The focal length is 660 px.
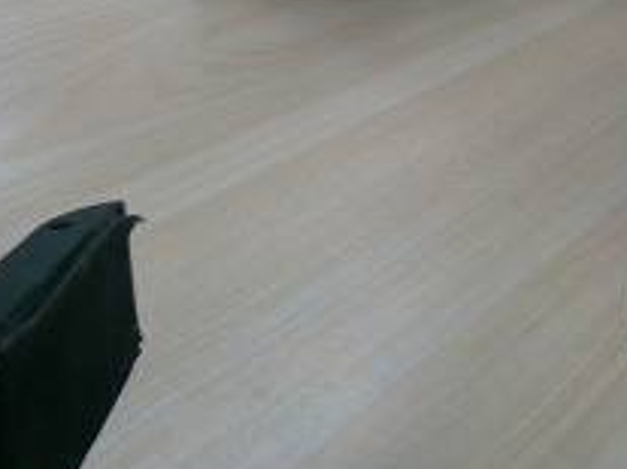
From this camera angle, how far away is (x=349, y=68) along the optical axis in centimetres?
25.4

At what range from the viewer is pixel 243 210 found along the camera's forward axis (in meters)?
0.20

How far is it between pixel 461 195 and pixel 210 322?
3.57 inches

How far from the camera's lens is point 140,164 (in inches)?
8.25

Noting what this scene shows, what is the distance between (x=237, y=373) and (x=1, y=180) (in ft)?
0.32

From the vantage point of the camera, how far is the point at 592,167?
22.5cm

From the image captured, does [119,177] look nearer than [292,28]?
Yes

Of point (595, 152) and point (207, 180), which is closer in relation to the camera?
point (207, 180)

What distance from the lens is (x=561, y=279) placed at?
19.1 centimetres

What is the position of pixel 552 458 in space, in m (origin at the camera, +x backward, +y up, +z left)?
(-0.156, -0.052, -0.056)

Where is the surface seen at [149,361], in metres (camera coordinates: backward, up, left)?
(-0.164, -0.031, 0.040)

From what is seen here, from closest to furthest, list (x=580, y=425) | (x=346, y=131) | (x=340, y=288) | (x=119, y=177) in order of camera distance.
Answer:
(x=580, y=425)
(x=340, y=288)
(x=119, y=177)
(x=346, y=131)

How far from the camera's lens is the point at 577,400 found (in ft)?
0.54

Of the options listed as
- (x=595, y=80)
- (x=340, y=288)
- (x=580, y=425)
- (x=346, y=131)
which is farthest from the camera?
(x=595, y=80)

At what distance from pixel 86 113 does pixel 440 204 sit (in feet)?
0.40

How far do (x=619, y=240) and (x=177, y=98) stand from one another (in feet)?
0.51

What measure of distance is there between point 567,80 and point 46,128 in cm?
19.8

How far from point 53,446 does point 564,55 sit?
258 mm

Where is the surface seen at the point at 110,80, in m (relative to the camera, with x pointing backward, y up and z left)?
(-0.237, 0.056, 0.073)

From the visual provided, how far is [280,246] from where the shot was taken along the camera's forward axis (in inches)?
7.53

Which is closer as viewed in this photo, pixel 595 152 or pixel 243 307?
pixel 243 307

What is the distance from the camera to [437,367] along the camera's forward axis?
169mm

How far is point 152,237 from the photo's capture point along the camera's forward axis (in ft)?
0.62
